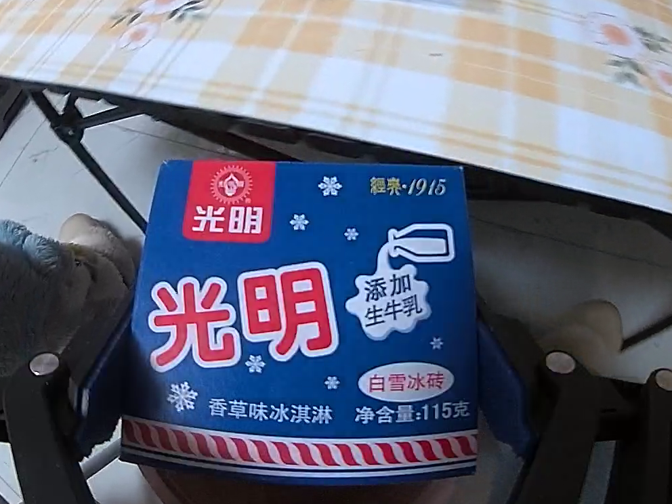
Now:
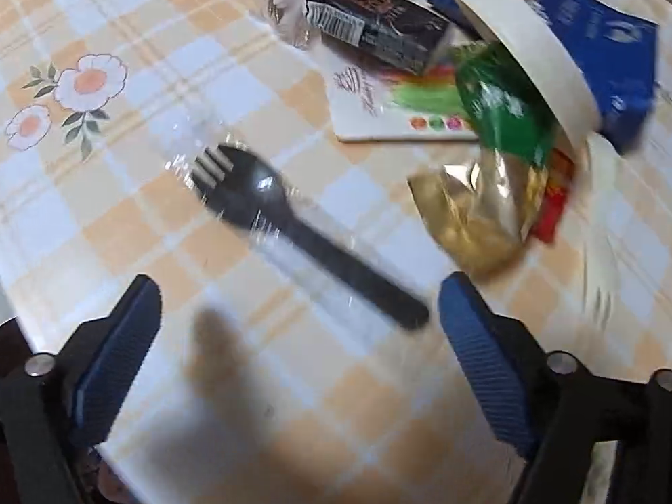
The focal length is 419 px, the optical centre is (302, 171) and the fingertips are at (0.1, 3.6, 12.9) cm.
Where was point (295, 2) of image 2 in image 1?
out of view
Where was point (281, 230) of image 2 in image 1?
out of view
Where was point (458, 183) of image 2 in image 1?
out of view
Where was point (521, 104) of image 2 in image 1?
out of view
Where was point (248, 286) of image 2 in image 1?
[367, 10]
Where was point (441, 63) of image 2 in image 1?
out of view
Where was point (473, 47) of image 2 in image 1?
out of view
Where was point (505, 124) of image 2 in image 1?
out of view
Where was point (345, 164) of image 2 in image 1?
out of view
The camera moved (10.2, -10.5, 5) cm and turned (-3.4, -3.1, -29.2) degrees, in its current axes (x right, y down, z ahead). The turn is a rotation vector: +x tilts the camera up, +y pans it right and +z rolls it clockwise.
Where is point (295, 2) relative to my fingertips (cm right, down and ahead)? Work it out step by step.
Same point in image 1: out of view, so can't triangulate
Depth ≈ 19.8 cm
Right of the camera ≈ -0.4 cm
Down from the camera ≈ -8.5 cm
From the fingertips = (right, down, depth) - fingertips = (-0.4, -8.5, 19.8) - (0.1, 3.6, 12.9) = (-0.5, -12.1, 6.9) cm
Between the fingers? no
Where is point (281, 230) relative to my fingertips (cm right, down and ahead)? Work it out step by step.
Same point in image 1: out of view, so can't triangulate
Depth ≈ 15.6 cm
Right of the camera = (x - centre x) × depth / focal length = (281 - 302) × 15.6 / 419 = -0.8 cm
Down from the camera = (y - centre y) × depth / focal length = (230 - 171) × 15.6 / 419 = 2.2 cm
From the fingertips = (right, down, depth) - fingertips = (-0.8, 2.2, 15.6) - (0.1, 3.6, 12.9) = (-0.9, -1.4, 2.7) cm
Between the fingers? no
